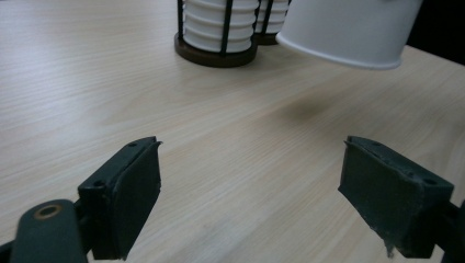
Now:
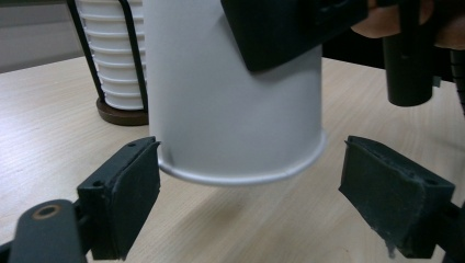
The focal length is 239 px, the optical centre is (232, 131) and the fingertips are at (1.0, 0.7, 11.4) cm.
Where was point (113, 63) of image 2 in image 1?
[203, 1]
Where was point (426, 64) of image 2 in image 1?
out of view
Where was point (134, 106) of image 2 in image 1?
[212, 48]
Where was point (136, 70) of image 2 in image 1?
[225, 13]
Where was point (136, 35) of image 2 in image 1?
out of view
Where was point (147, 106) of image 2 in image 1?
[225, 51]
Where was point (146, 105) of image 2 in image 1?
[223, 50]
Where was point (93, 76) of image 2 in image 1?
[178, 10]
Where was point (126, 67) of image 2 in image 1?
[216, 8]
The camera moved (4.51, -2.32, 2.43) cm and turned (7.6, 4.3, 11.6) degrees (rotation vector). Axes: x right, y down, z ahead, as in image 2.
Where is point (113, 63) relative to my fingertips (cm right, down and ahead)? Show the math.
Match in image 1: (203, 1)
Lens distortion: small
Without the rotation = (203, 1) rotated by (-7.6, -4.3, -11.6) degrees = (165, 47)
Disparity in x = 165 - 113 = 52 px
Pixels from centre = 165 - 232 = -67 px
Depth = (focal length · move right - pixels from centre · move ahead) / disparity = (239 · 4.51 - (-67) · 2.43) / 52 = (1077.89 - (-162.81)) / 52 = 1240.7 / 52 = 23.9 cm
Right of the camera ≈ -12.1 cm
Down from the camera ≈ -6.9 cm
Offset = (right, down, depth) - fingertips = (-12.1, -6.9, 23.9) - (1.0, 0.7, 11.4) = (-13.1, -7.6, 12.5) cm
Would closing now pinch that exact spot? no
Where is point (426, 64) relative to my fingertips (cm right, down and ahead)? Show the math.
Match in image 1: out of view, so can't triangulate
Estimated depth ≈ 14.0 cm
Right of the camera ≈ 11.5 cm
Down from the camera ≈ -4.0 cm
Offset = (right, down, depth) - fingertips = (11.5, -4.0, 14.0) - (1.0, 0.7, 11.4) = (10.5, -4.7, 2.6) cm
Would closing now pinch that exact spot? no
